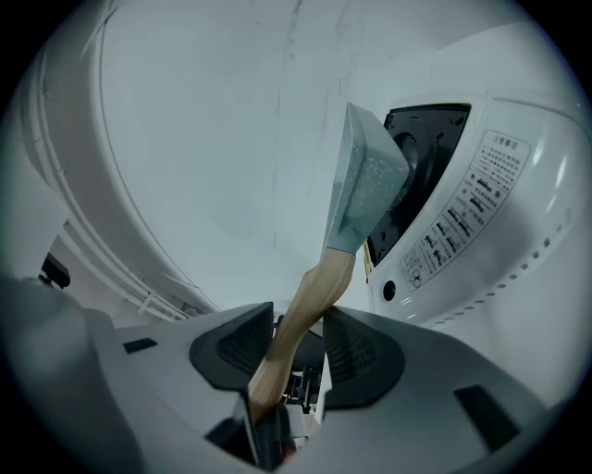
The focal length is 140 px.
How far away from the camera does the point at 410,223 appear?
0.401 ft

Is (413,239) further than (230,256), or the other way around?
(230,256)

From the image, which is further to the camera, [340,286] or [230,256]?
[230,256]

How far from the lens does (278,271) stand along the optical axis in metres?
0.740

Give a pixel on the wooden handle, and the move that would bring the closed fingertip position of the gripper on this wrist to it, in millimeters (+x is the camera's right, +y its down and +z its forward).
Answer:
[312,293], offset (18, -11, -9)

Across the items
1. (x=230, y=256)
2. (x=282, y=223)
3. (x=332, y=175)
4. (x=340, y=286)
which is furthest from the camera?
(x=230, y=256)

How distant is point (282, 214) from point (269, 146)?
0.711ft

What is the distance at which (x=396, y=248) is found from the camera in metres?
0.138

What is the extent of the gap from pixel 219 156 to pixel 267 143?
0.559ft

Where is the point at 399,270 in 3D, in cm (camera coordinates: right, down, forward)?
(10.6, 3.6, 12.3)

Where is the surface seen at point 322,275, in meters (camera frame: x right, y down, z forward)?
(0.018, 0.028, 0.097)

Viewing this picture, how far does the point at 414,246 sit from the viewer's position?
0.355ft

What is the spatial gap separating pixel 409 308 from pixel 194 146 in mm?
622

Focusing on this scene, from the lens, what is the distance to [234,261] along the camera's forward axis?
77.8cm

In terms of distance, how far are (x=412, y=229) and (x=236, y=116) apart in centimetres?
44.2

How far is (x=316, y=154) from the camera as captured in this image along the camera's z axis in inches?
12.50

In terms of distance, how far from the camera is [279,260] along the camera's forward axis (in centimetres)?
66.4

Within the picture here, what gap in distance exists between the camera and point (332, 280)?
0.096 meters
